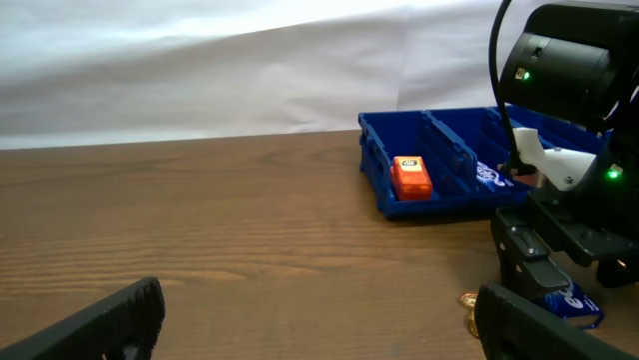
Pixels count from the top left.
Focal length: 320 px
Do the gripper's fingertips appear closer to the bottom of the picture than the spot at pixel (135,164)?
Yes.
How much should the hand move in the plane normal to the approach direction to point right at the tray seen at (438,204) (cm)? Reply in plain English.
It's 12.9 cm to the right and 11.7 cm down in the gripper's frame.
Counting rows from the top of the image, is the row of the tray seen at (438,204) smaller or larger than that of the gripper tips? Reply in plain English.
The row number is smaller for the tray seen at (438,204).
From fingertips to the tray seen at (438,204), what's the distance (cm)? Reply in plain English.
Looks like 31.2 cm.
